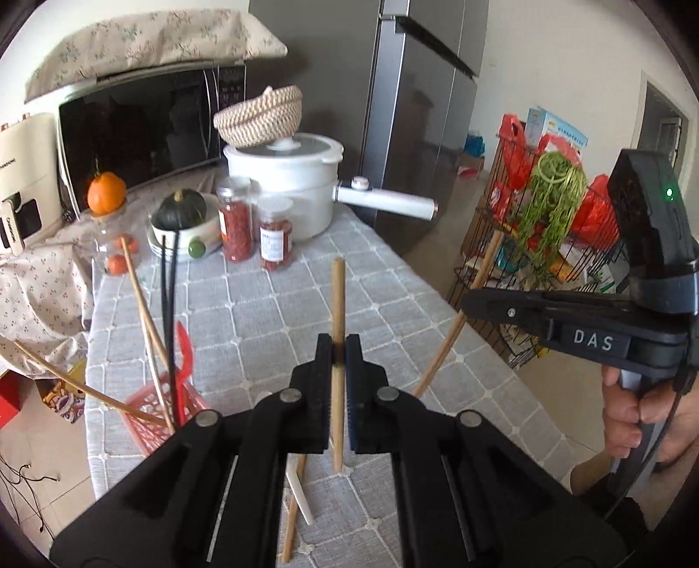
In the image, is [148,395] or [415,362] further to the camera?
[415,362]

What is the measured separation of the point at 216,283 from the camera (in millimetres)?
425

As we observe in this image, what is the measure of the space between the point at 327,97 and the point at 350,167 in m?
0.208

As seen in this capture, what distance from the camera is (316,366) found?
0.092 metres

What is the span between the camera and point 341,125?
2.017 ft

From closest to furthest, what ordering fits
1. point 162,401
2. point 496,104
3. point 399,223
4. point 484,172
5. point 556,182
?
1. point 162,401
2. point 556,182
3. point 399,223
4. point 496,104
5. point 484,172

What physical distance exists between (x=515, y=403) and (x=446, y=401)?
112mm

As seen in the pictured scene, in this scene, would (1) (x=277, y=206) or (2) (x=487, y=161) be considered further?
(2) (x=487, y=161)

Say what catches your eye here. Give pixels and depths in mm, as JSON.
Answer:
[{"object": "single light wooden chopstick", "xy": [337, 306], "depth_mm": 139}, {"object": "white spoon handle", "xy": [299, 492], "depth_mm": 204}, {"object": "grey checked tablecloth", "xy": [271, 315], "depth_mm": 390}, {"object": "pink perforated holder", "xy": [149, 407], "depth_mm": 185}]

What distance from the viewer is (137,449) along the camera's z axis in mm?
197

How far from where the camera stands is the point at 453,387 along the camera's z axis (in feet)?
1.035

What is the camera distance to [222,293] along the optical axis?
1.341 feet

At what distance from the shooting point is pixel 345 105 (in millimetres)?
576

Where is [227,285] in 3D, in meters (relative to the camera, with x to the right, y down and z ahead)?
(-0.183, 0.018, 0.423)

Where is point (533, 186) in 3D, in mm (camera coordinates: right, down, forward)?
(323, -146, 341)

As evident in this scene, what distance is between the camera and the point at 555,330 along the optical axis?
0.083 metres

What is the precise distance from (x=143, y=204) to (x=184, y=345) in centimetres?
49.3

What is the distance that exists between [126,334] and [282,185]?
0.357 meters
